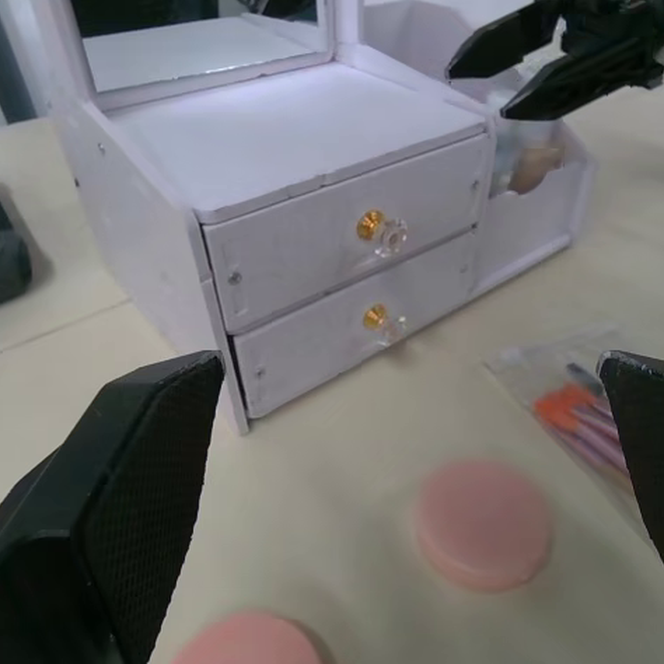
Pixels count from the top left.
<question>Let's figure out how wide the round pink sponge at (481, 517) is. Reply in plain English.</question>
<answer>Around 5.4 cm, I'd say.</answer>
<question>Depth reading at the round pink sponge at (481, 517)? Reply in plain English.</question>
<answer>Roughly 22.1 cm.</answer>
